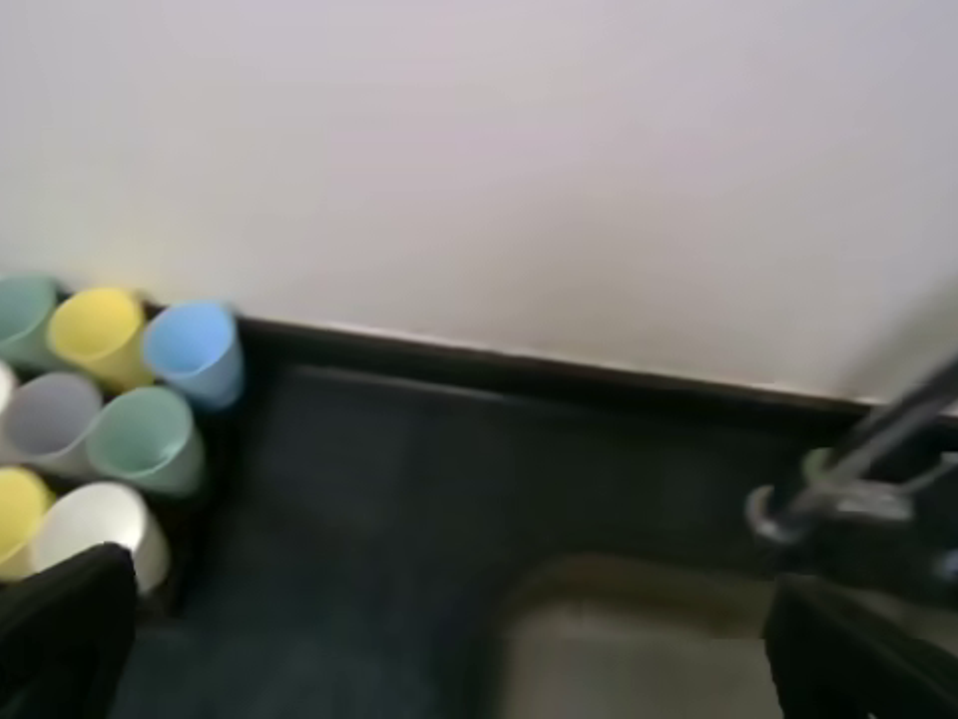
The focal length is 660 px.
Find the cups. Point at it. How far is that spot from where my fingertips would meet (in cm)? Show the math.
Where the fingertips would meet: pixel (454, 597), depth: about 9.7 cm
Cups: pixel (58, 428), depth: about 52.6 cm
Ahead = object depth - fingertip depth = 52.6 - 9.7 = 42.9 cm
Right of the fingertips: about -31.8 cm
Down from the fingertips: about 1.6 cm
Distance = sqrt(ahead^2 + right^2 + down^2) = sqrt(42.9^2 + (-31.8)^2 + 1.6^2) = 53.4 cm
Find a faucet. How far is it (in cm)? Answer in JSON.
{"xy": [935, 402], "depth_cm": 40.8}
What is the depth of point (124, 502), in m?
0.475
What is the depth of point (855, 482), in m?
0.510
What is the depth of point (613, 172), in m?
0.418
